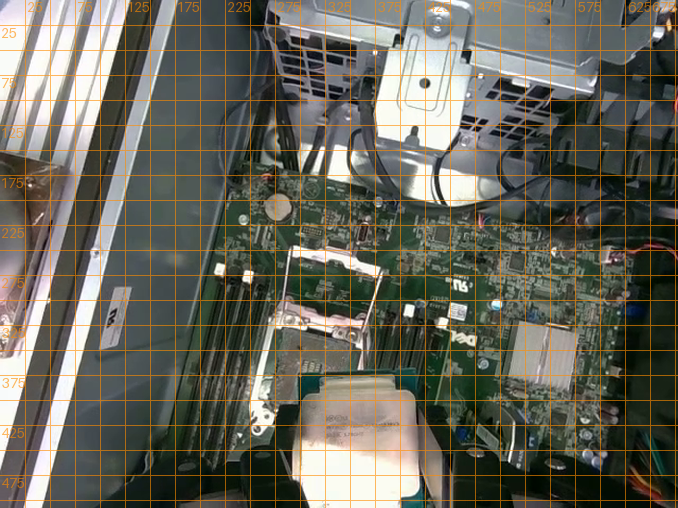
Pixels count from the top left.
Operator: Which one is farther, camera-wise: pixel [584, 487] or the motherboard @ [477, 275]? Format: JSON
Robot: {"answer": "motherboard @ [477, 275]"}
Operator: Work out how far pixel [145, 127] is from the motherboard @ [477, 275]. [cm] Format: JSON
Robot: {"answer_cm": 24}
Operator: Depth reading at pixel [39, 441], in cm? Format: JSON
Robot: {"answer_cm": 16}
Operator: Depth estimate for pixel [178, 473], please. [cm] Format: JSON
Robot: {"answer_cm": 10}
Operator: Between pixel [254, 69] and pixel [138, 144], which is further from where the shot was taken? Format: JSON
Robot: {"answer": "pixel [254, 69]"}
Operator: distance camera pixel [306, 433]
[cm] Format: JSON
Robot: {"answer_cm": 15}
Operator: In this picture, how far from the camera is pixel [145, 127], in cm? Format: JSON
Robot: {"answer_cm": 17}
